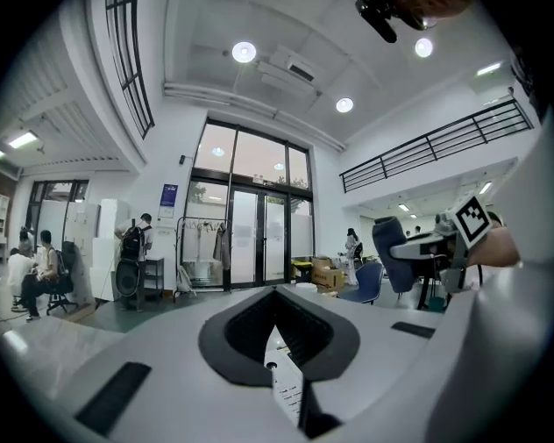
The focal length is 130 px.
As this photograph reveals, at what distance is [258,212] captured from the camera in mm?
3220

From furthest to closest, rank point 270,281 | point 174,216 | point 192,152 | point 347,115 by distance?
point 347,115
point 270,281
point 192,152
point 174,216

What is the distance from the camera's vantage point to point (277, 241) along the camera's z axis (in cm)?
335.1

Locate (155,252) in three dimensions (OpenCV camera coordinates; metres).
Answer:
(-2.160, 0.547, 1.826)

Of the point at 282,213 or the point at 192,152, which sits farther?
the point at 282,213

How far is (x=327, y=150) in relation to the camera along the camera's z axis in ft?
14.462

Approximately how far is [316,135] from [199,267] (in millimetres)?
5096

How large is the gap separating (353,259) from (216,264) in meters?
3.137

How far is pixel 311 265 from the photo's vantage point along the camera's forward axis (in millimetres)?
3338

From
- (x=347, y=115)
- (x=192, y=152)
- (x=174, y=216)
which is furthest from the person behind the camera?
(x=347, y=115)

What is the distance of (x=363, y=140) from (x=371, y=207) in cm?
258.0

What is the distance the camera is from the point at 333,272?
2771mm

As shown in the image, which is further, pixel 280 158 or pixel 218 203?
pixel 280 158

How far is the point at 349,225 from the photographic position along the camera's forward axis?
14.080ft

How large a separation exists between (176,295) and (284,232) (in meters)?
2.786

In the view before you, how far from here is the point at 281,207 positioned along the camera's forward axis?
3559mm

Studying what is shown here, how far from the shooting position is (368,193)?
138.89 inches

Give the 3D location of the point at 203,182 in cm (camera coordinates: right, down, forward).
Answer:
(-164.9, -89.9, 270.5)

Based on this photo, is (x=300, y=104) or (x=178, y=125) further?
(x=300, y=104)

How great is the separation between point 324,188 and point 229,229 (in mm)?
3070

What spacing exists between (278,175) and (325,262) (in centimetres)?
268.6

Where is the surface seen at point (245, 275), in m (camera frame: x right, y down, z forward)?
(-0.722, 1.217, 2.840)

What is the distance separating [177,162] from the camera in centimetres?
222.4
